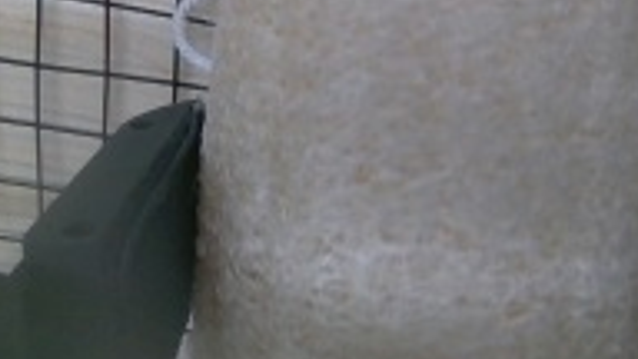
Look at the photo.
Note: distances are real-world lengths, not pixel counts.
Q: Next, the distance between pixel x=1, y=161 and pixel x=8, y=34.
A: 2.6 cm.
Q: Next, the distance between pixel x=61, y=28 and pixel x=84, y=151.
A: 2.5 cm.
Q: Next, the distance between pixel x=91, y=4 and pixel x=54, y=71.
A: 1.6 cm.
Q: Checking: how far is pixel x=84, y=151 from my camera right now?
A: 14.8 cm.
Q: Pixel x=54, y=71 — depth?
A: 14.3 cm.
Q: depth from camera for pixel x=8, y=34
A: 14.2 cm.
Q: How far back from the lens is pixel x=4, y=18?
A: 14.1 cm.
